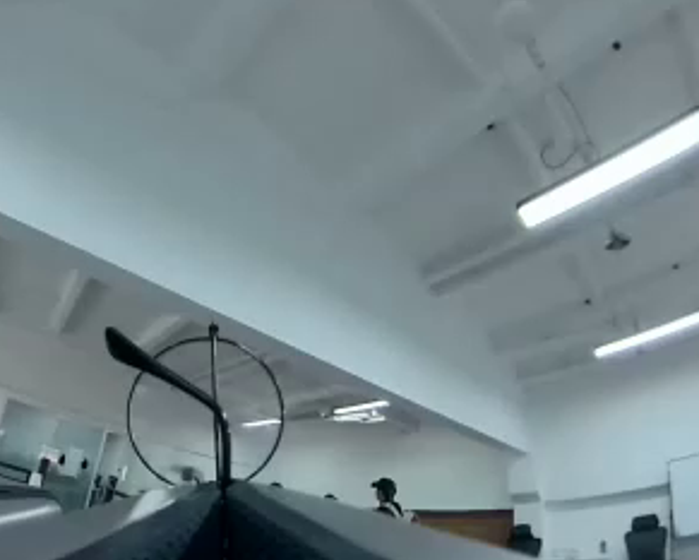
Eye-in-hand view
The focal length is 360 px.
Which sits closer to the camera, point (32, 203) or point (265, 267), in this frame?
=> Point (32, 203)
Is the distance from the camera to point (22, 126) greater than the distance to point (431, 390)? (yes/no)
=> No
Compute the depth of point (258, 121) in camera coordinates.
=> ~2.54m
Distance from point (32, 203) to point (522, 152)?
=> ~3.11m
Is point (522, 152) less than 4m from the camera? (yes/no)
=> Yes
the camera and point (339, 251) more than 1m apart? (yes/no)
=> Yes
